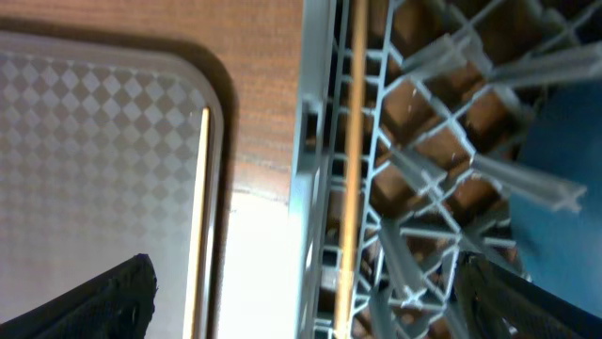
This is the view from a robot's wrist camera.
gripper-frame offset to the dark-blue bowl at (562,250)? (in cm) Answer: 12.4 cm to the right; 2.3 cm down; 4.3 cm forward.
